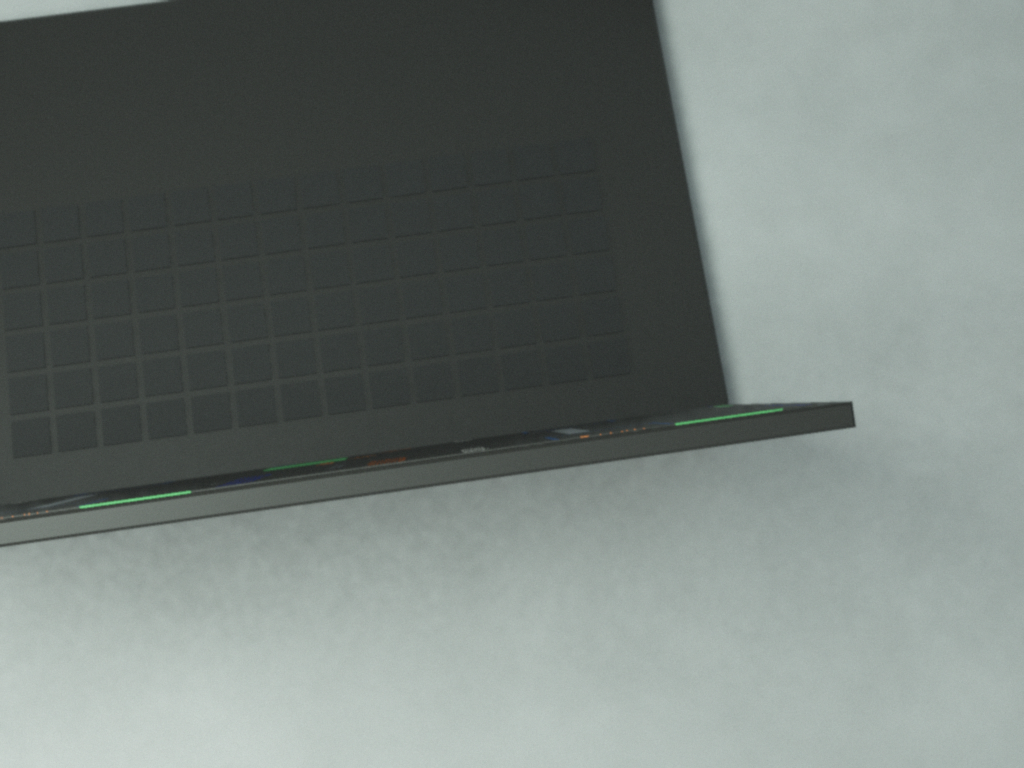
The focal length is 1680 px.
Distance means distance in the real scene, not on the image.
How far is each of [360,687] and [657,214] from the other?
0.241 metres

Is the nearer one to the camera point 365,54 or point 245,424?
point 245,424

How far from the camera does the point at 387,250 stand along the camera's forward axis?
0.735 m

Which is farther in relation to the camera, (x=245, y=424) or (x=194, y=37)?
(x=194, y=37)

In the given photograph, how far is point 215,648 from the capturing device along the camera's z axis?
0.698 metres

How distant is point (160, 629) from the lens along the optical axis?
0.700 meters

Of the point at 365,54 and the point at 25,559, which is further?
the point at 365,54

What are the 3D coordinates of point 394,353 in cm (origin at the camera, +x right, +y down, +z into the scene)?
(-5.0, -1.3, 72.2)

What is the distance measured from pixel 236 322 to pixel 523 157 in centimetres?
14.6

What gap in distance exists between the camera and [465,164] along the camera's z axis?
0.748m

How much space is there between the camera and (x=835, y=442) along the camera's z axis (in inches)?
28.58

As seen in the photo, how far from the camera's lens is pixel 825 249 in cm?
75.1

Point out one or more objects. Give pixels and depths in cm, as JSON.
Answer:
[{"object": "laptop", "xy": [343, 257], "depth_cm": 73.4}]

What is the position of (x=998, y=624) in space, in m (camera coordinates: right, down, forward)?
(0.203, 0.101, 0.704)

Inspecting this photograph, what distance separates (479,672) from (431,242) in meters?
0.187

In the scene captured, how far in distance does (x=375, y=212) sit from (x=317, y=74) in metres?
0.073

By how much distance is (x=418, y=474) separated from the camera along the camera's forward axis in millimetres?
502

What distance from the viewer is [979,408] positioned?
28.77 inches
